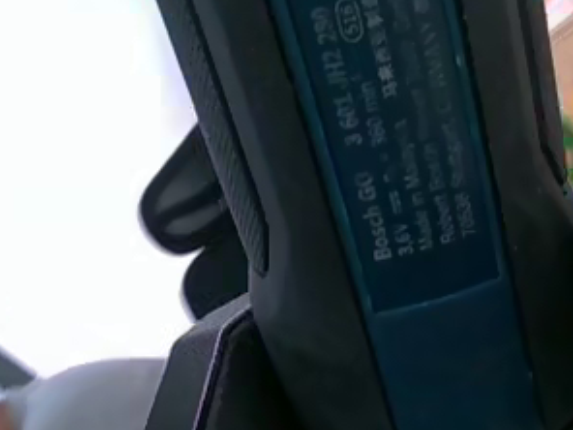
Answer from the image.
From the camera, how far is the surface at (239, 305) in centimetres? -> 8.8 cm
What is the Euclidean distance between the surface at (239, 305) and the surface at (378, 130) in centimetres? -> 3.3 cm
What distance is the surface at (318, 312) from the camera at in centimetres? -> 7.1 cm
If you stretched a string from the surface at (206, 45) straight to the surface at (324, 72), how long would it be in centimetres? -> 1.1 cm
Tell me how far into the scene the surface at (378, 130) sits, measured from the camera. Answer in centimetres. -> 6.2 cm
